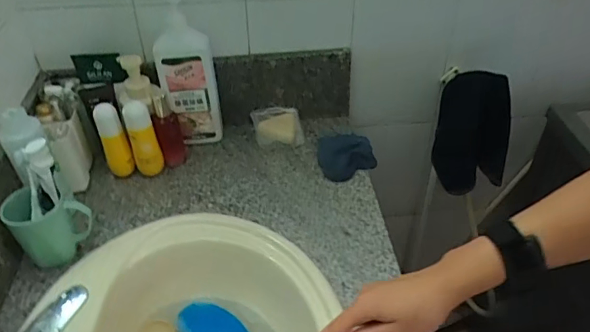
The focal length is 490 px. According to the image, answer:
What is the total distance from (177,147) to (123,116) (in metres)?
0.113

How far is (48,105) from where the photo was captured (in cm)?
82.5

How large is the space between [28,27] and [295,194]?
0.543 meters

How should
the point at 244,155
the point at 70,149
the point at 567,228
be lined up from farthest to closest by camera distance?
1. the point at 244,155
2. the point at 70,149
3. the point at 567,228

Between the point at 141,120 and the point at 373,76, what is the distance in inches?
18.81

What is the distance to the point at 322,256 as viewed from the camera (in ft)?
2.480

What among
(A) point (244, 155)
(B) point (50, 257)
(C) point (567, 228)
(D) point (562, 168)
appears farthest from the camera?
(D) point (562, 168)

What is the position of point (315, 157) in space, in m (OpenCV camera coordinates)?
(0.039, -0.015, 0.912)

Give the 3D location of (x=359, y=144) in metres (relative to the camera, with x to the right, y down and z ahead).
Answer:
(0.119, -0.041, 0.901)

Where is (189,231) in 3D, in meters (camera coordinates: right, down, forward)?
(-0.168, 0.104, 0.781)

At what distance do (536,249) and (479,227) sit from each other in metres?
0.871

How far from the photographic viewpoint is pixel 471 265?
1.499ft

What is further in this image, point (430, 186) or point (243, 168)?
point (430, 186)

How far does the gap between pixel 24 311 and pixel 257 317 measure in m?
0.335

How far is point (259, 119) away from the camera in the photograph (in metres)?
0.949

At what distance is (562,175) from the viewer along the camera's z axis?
3.684ft

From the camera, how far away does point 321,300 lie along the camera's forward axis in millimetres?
695

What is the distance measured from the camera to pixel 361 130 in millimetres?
1051

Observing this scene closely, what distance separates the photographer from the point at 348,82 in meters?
0.981

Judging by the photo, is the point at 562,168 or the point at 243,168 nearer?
the point at 243,168

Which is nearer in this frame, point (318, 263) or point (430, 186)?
point (318, 263)

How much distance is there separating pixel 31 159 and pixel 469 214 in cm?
98.9

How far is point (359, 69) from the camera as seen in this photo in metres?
0.979
